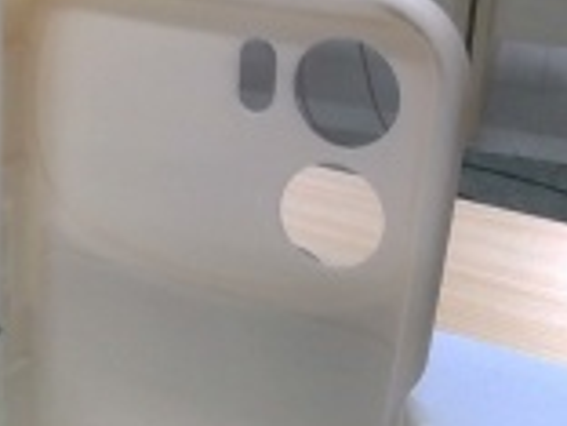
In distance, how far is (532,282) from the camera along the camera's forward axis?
0.33m

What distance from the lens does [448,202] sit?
125 millimetres

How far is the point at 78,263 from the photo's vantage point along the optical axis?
152mm

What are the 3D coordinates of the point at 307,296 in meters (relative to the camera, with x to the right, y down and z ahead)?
(0.004, 0.014, 0.138)

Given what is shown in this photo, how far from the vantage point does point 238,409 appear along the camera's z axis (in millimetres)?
152

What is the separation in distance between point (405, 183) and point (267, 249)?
2.8 centimetres

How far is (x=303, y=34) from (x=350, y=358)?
0.06 metres

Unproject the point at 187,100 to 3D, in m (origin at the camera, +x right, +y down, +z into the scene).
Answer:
(-0.016, -0.019, 0.133)

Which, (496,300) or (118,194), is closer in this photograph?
(118,194)

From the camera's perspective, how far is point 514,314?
314 mm

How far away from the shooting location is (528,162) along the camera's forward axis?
5.099 ft

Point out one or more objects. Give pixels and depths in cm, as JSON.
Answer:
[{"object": "case", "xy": [227, 304], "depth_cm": 14.4}]

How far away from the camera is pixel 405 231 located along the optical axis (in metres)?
0.13

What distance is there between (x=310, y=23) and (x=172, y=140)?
0.108ft

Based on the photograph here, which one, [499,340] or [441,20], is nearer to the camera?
[441,20]

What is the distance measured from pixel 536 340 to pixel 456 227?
0.07 m

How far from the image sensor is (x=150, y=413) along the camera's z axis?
0.524ft

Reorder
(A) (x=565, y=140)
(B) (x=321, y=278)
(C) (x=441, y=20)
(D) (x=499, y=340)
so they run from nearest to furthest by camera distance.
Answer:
(C) (x=441, y=20)
(B) (x=321, y=278)
(D) (x=499, y=340)
(A) (x=565, y=140)
